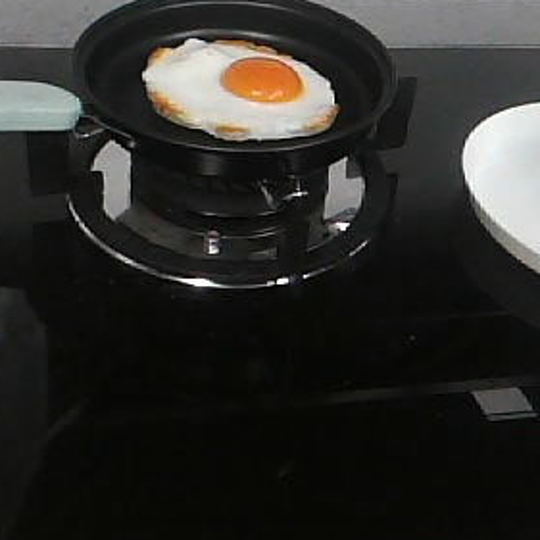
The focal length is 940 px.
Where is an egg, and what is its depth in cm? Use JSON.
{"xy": [233, 89], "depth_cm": 48.1}
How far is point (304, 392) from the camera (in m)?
0.41
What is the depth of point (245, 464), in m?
0.38
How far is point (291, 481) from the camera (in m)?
0.38
